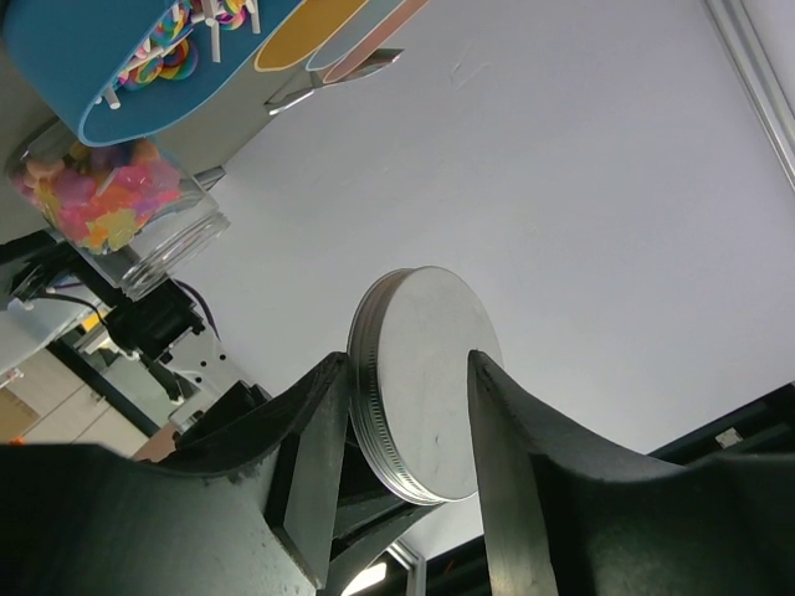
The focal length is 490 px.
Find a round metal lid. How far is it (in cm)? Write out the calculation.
Pixel: (429, 379)
Edge pixels: (422, 267), (428, 504)
Span in pixels = sqrt((428 - 422)^2 + (504 - 267)^2) = 237 px
Physical span: about 7.5 cm
Distance = focal length * physical span / span in pixels = 490 * 7.5 / 237 = 15.5 cm
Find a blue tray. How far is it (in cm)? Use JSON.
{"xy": [186, 87], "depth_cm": 25.9}
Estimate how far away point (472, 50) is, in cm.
70.8
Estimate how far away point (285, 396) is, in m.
0.103
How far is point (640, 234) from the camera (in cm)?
79.3
